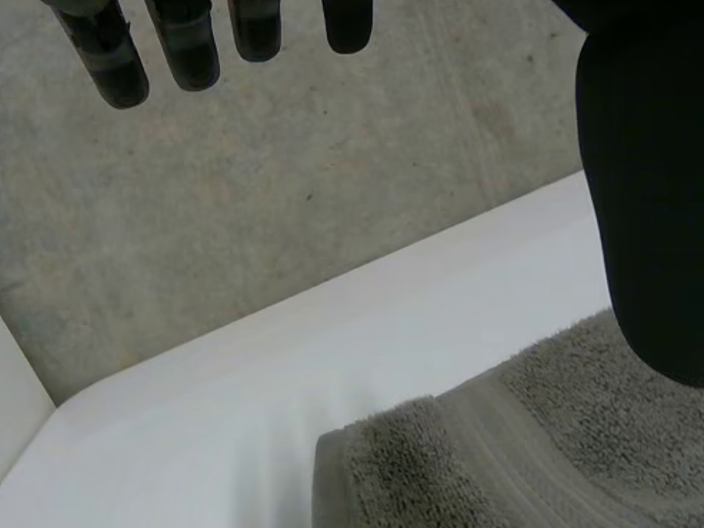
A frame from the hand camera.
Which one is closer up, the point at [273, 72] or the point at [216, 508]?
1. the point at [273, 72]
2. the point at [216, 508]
2. the point at [216, 508]

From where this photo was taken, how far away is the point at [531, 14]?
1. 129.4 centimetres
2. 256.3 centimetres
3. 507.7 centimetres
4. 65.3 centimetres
4. 65.3 centimetres

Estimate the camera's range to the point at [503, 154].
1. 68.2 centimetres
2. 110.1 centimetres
1. 68.2 centimetres

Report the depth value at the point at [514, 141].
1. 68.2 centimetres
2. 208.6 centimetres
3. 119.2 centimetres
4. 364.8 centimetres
1. 68.2 centimetres

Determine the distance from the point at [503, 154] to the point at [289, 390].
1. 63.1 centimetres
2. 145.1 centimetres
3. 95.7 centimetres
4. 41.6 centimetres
4. 41.6 centimetres

